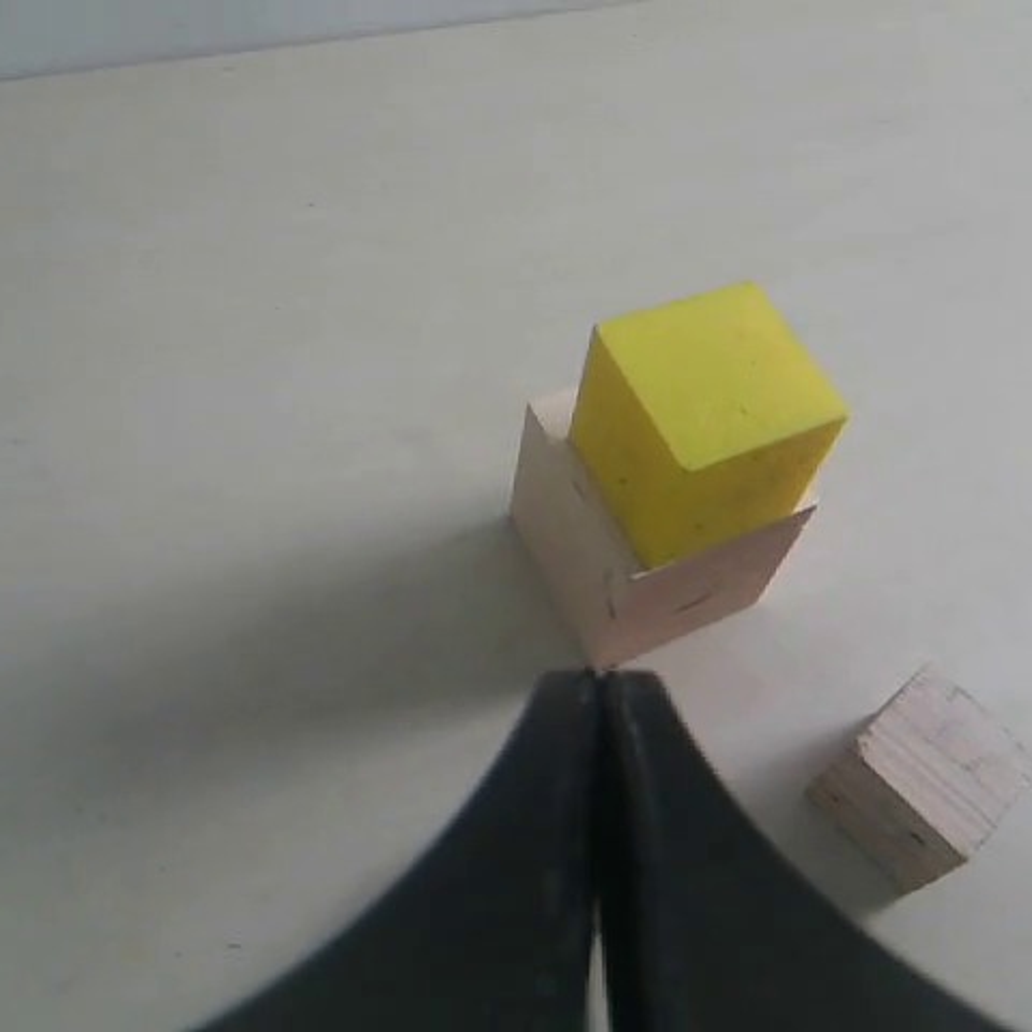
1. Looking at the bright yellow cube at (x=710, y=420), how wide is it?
81 mm or so.
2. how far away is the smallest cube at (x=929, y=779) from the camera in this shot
Depth: 357 mm.
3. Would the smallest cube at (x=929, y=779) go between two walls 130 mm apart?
Yes.
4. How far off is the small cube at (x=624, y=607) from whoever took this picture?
It's about 368 mm away.
